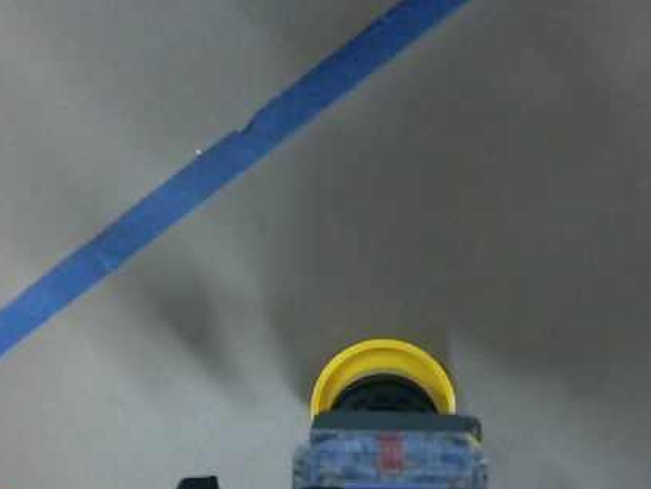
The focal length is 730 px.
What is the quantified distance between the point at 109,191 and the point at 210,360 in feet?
0.172

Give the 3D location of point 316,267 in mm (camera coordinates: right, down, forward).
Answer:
(-2, 6, 197)

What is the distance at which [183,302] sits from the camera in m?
0.201

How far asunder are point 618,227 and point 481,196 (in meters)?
0.038

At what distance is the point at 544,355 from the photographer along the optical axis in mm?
198

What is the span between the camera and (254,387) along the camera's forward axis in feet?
0.667

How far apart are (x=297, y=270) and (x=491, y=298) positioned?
5.3 centimetres

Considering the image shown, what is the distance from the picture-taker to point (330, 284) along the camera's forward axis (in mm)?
198

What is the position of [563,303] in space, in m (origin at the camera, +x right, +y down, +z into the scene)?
(0.065, 0.016, 0.195)

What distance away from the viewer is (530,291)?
0.640ft

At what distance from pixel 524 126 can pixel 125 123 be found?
10.4 centimetres

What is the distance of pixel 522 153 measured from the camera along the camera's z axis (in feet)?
0.622

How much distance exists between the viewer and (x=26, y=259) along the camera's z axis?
201 mm

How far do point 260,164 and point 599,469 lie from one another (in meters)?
0.126

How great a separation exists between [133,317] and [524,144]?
0.376 ft

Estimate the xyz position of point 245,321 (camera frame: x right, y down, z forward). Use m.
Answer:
(-0.022, 0.021, 0.200)

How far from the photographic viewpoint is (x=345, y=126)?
0.627 ft

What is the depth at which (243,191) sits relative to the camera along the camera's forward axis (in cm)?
19.5
